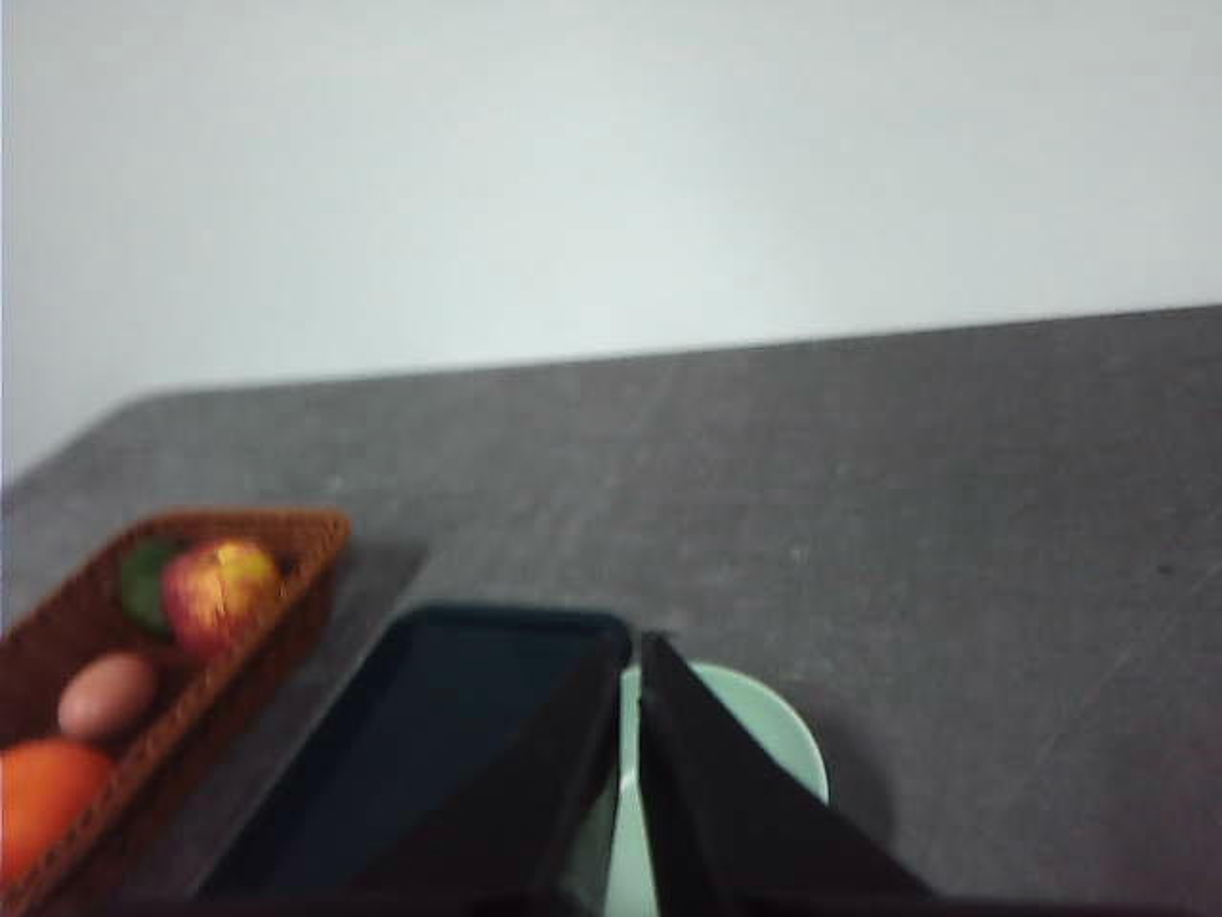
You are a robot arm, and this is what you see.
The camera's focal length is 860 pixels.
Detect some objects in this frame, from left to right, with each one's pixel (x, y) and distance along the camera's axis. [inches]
1. orange fruit: [44, 784]; 17.2 in
2. brown egg: [111, 694]; 19.9 in
3. green avocado: [140, 570]; 22.0 in
4. brown wicker basket: [197, 711]; 17.4 in
5. red yellow apple: [210, 593]; 20.0 in
6. light green plate: [766, 715]; 14.4 in

